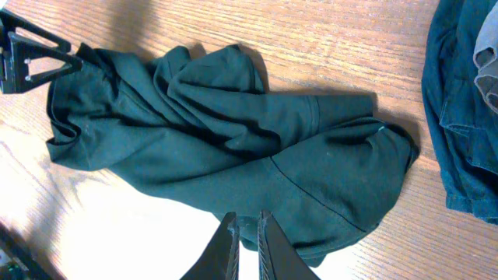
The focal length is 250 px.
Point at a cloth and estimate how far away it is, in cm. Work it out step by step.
Position in the image: (226, 148)
Opposite edges: (200, 208), (254, 67)
Apparent size = √((254 − 200)² + (208 − 67)²) = 151 px
Actual size ≈ 18.6 cm
Distance from the camera = focal length × actual size ÷ apparent size = 250 × 18.6 ÷ 151 = 30.8 cm
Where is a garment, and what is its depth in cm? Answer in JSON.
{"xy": [488, 92], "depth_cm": 16.7}
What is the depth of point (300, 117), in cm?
28.3
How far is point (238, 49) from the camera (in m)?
0.325
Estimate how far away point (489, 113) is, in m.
0.196
